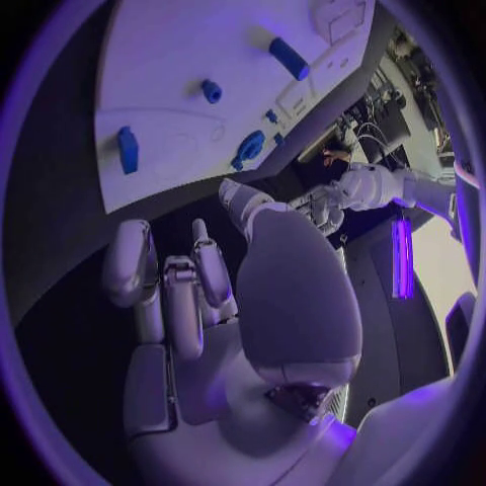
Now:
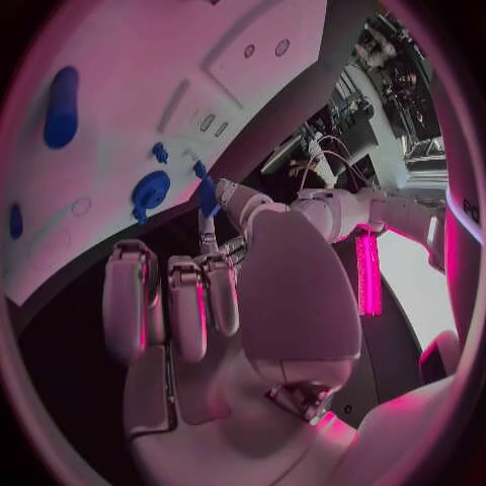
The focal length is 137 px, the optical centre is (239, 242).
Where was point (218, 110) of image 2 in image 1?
[304, 97]
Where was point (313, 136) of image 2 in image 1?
[349, 124]
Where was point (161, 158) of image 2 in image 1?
[274, 120]
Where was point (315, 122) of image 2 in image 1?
[352, 110]
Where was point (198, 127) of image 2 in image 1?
[293, 105]
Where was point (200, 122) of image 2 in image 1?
[295, 102]
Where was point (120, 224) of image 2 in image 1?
[220, 169]
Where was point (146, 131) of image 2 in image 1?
[271, 98]
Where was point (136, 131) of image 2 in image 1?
[268, 95]
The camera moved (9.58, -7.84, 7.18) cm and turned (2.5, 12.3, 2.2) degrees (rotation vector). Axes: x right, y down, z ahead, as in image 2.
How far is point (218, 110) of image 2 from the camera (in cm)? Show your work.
In image 1: (304, 97)
Lens distortion: too large to triangulate
Depth ≈ 13.9 cm
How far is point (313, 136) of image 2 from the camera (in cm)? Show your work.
In image 1: (349, 124)
Lens distortion: too large to triangulate
Depth ≈ 100.5 cm
